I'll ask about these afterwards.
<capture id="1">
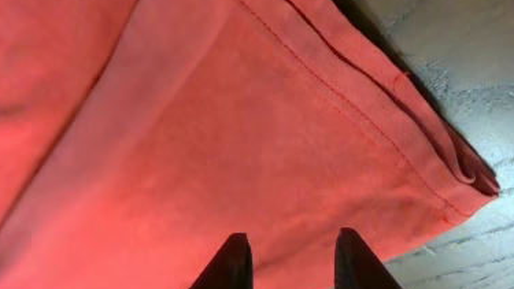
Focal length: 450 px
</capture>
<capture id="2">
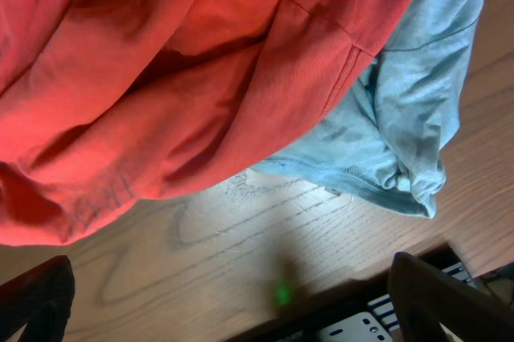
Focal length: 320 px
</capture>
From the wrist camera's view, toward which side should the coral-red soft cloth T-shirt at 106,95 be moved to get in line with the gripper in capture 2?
Right.

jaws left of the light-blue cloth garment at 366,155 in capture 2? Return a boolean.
True

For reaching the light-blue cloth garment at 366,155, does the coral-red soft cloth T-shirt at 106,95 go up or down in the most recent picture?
Down.

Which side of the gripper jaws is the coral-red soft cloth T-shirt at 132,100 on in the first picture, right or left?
Left.

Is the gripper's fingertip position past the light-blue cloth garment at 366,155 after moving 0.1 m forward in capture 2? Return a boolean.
False

